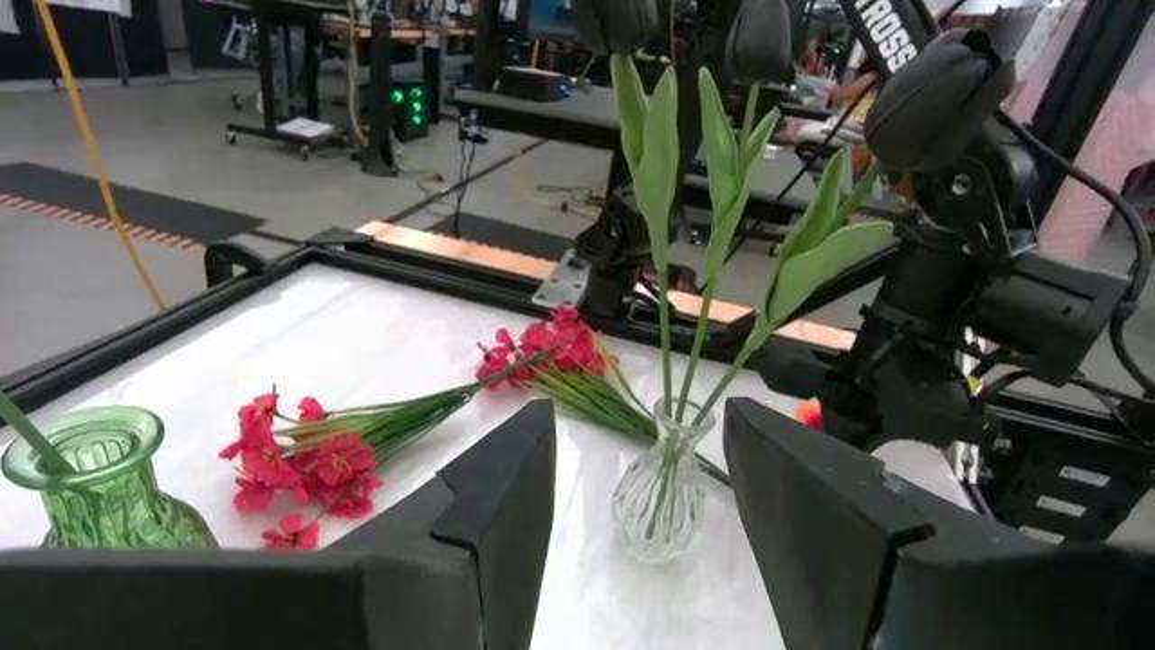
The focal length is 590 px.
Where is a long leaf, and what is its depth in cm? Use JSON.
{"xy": [816, 264], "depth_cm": 24.4}
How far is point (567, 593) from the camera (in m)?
0.363
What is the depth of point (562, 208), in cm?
398.2
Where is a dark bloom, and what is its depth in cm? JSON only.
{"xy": [935, 102], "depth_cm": 18.9}
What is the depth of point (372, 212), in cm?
338.2
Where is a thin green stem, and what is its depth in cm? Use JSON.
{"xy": [708, 297], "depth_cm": 34.3}
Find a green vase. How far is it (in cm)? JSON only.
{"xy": [110, 508], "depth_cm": 23.3}
